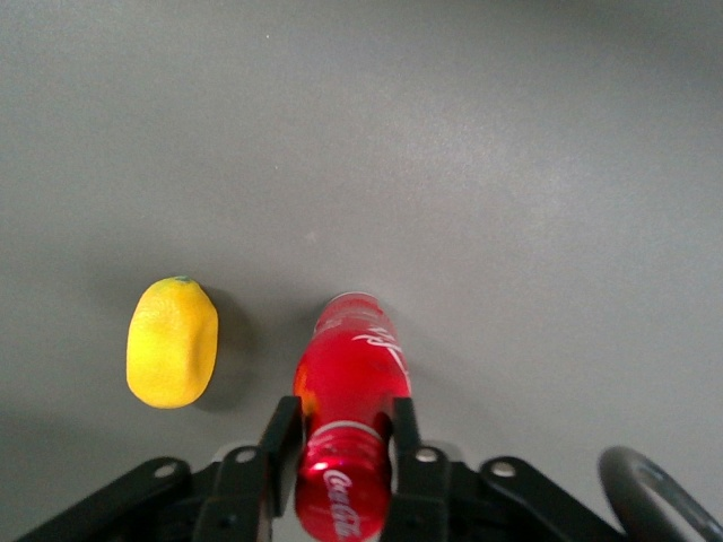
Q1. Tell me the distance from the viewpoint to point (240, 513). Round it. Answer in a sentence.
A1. Looking through the camera, point (240, 513) is about 0.08 m away.

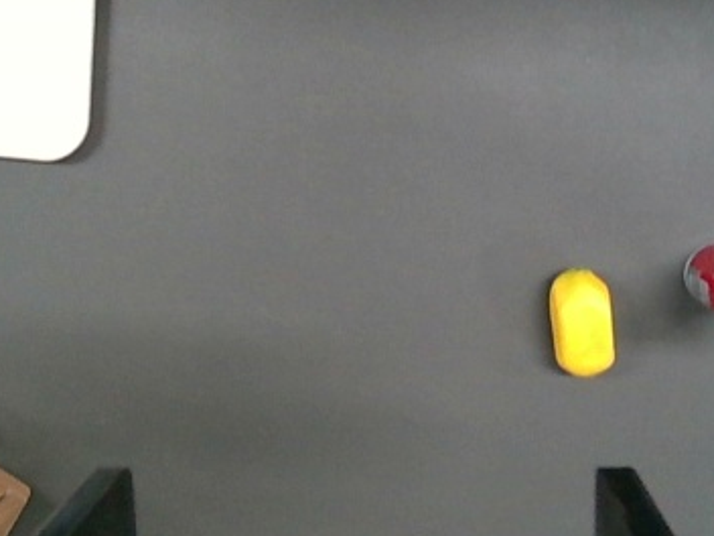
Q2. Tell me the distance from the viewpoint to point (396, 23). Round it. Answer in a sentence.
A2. Looking through the camera, point (396, 23) is about 0.58 m away.

